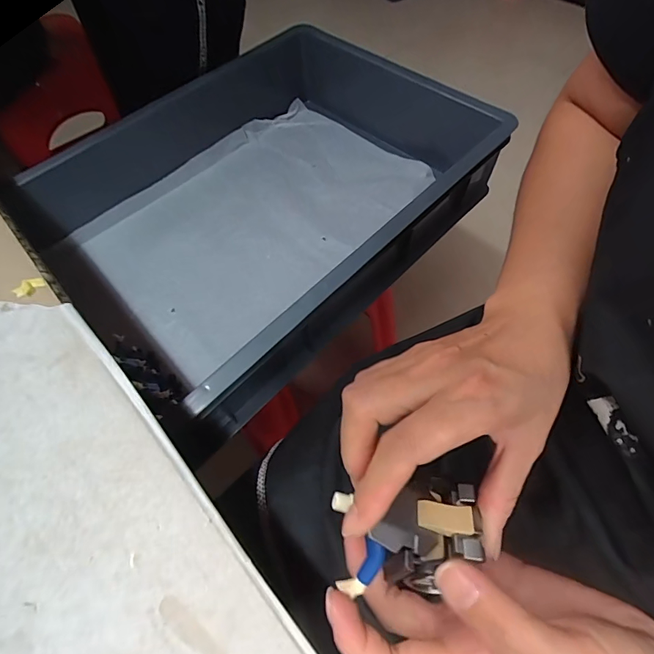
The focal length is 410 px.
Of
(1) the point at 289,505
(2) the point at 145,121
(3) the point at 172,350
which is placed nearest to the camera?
(1) the point at 289,505

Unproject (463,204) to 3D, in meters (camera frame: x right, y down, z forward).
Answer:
(0.195, -0.175, 0.574)

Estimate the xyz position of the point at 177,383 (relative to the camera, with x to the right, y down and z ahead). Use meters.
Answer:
(-0.172, 0.065, 0.477)

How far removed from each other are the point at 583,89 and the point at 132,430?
0.350 m

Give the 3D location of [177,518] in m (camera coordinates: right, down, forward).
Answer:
(-0.071, 0.092, 0.199)

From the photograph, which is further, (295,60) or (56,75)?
(56,75)

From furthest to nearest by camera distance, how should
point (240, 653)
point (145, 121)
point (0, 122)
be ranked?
point (0, 122), point (145, 121), point (240, 653)

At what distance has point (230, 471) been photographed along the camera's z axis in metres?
0.700

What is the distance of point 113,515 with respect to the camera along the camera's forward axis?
20.1 cm

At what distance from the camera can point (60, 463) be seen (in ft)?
0.705

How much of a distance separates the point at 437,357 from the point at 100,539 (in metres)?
0.178

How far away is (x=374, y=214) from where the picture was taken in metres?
0.605

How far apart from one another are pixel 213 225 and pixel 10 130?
0.743 metres

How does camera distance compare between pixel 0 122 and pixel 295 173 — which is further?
pixel 0 122

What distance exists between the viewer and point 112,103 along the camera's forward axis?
2.889 feet

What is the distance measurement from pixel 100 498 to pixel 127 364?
28.8 cm

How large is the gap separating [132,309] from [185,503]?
0.406 metres

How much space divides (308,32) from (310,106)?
0.111 meters

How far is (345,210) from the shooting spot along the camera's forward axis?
611 mm

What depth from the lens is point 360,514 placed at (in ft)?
0.529

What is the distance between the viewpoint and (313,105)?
2.414 ft

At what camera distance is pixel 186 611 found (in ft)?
0.595
